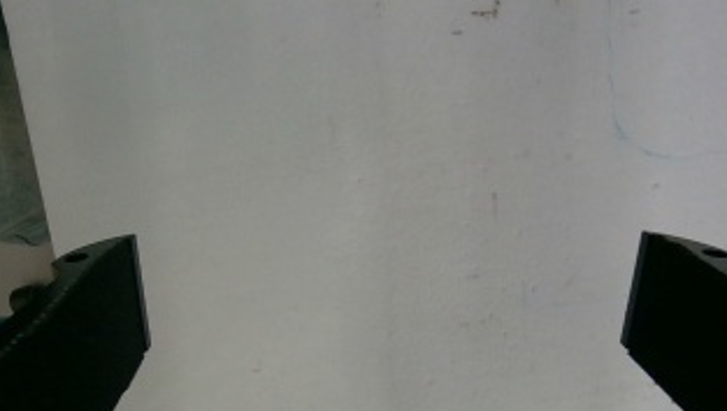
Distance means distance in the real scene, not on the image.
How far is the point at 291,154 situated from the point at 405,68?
0.238 ft

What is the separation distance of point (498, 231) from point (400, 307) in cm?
6.7

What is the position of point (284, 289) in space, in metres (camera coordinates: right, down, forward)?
(-0.043, 0.046, 0.273)

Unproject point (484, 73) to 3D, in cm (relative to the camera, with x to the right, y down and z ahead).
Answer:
(6.1, -6.7, 26.2)

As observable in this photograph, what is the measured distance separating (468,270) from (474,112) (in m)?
0.084

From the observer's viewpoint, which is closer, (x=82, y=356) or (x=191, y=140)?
(x=82, y=356)

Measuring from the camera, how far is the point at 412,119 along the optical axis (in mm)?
263

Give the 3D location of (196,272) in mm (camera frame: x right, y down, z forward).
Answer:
(-91, 37, 269)

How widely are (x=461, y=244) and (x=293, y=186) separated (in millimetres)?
95

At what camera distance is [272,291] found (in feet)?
0.894

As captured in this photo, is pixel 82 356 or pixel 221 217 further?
pixel 221 217

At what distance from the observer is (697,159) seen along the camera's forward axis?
276 mm

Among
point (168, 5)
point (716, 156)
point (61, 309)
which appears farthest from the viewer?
point (716, 156)

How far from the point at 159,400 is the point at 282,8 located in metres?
0.225

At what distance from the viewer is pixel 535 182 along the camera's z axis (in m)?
0.272

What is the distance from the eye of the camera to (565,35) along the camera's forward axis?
10.32 inches

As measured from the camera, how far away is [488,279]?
0.278 m

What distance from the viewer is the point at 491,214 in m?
0.273

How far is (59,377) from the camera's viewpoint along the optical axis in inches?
2.66

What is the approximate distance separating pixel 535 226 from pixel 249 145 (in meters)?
0.157

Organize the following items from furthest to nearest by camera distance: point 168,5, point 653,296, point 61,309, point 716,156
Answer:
1. point 716,156
2. point 168,5
3. point 653,296
4. point 61,309

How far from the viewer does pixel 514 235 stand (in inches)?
10.85

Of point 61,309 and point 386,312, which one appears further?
point 386,312
